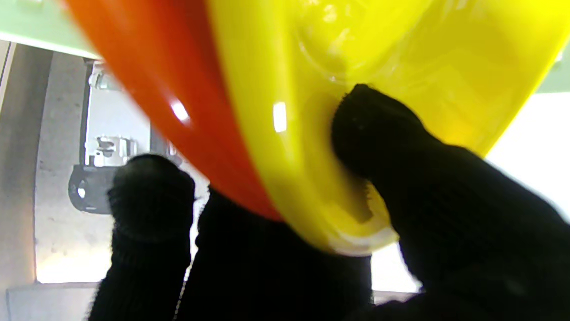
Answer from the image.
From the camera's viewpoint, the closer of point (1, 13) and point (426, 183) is point (426, 183).
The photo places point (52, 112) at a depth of 11.4 inches.
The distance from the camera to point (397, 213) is 2.8 inches.
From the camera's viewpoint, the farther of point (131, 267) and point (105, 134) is point (105, 134).
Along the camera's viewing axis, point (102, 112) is 11.6 inches out.
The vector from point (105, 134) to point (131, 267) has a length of 10.6 inches.
